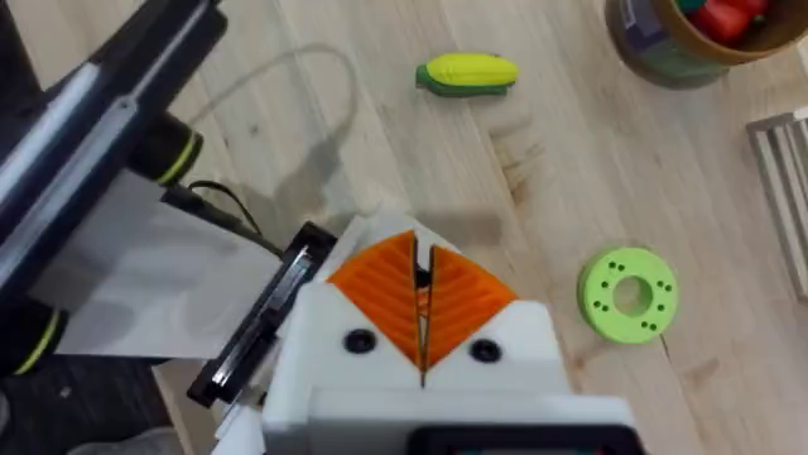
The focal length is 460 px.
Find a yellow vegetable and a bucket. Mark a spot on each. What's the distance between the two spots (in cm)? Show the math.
Yellow vegetable: pixel (467, 72), depth ≈ 39.6 cm
Bucket: pixel (677, 46), depth ≈ 36.6 cm
Offset across the image ≈ 16.3 cm
Depth offset = 39.6 - 36.6 = 3.0 cm
Straight-line distance = sqrt(offset across the image^2 + depth offset^2) = sqrt(16.3^2 + 3.0^2) = 16.6 cm
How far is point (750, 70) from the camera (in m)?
0.452
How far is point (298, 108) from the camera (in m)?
0.417
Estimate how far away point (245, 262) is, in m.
0.206
